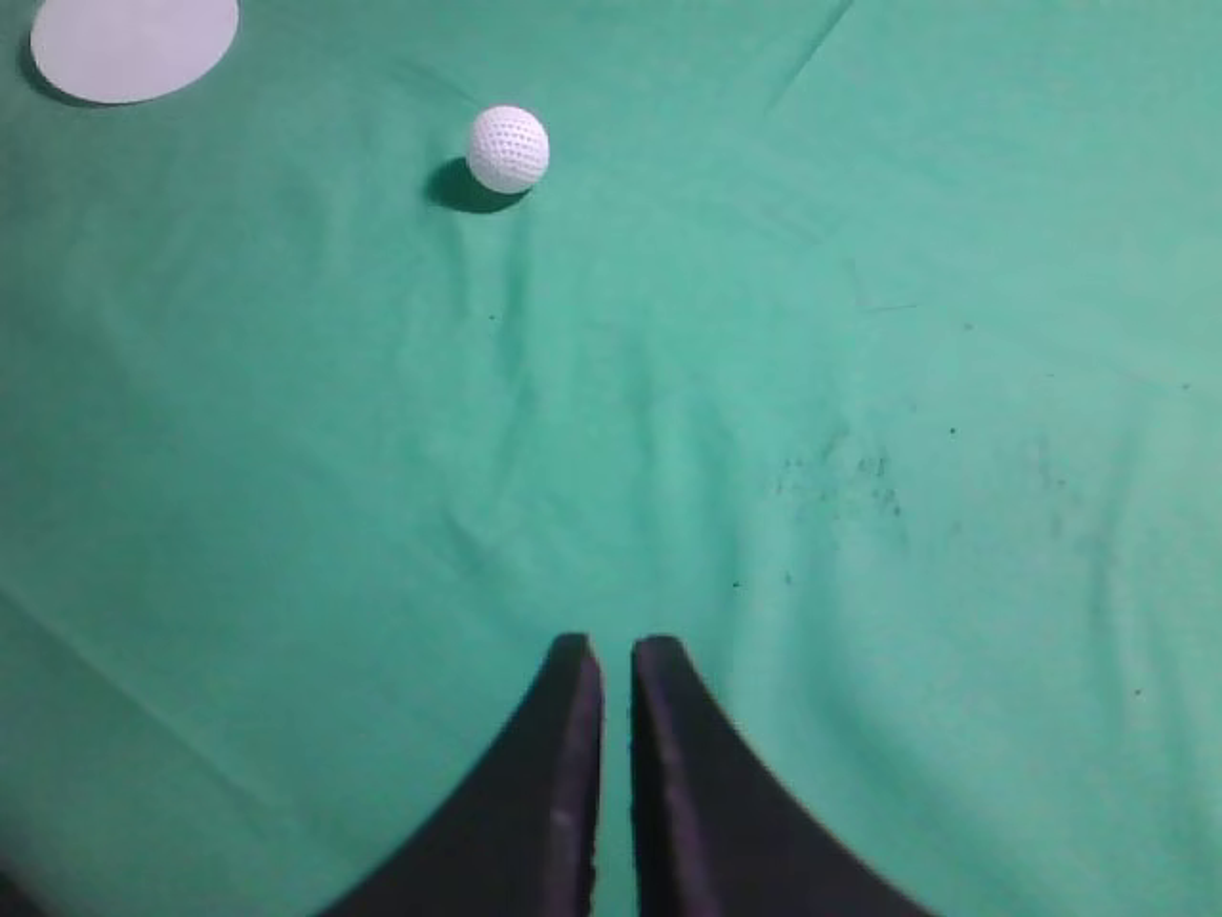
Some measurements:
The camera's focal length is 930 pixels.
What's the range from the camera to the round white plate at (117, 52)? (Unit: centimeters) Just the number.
54.2
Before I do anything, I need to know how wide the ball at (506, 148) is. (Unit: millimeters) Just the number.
38
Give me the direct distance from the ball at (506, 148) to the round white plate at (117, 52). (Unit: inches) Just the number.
10.8
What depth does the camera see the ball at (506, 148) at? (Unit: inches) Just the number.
17.1
